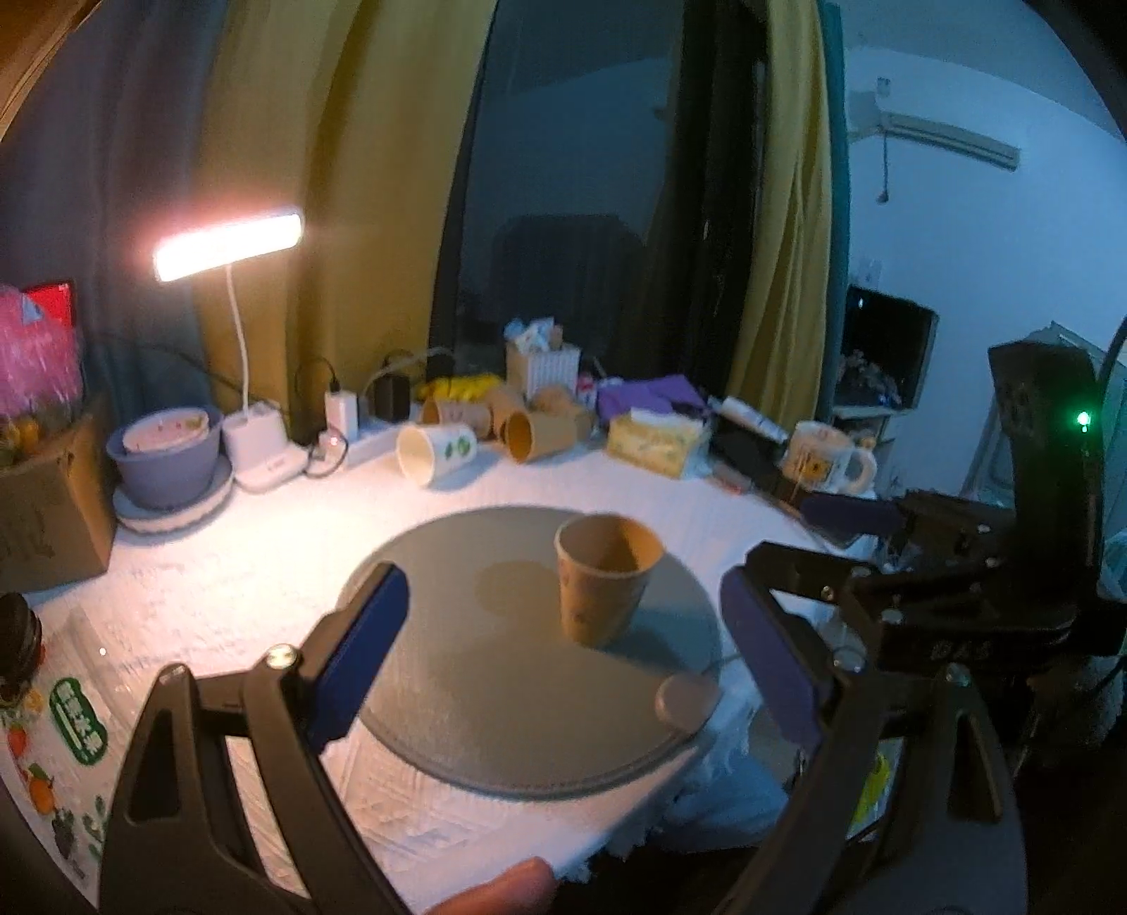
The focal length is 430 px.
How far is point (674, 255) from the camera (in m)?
1.178
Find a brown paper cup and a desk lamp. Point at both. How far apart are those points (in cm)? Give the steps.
Brown paper cup: at (534, 436), depth ≈ 54.4 cm
Desk lamp: at (264, 455), depth ≈ 45.8 cm
Gap across the image ≈ 34.5 cm
Depth gap = 54.4 - 45.8 = 8.6 cm
Distance = √(gap across the image² + depth gap²) = √(34.5² + 8.6²) = 35.6 cm
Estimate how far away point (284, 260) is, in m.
0.399
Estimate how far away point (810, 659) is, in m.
0.071
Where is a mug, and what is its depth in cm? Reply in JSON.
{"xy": [819, 459], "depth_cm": 52.2}
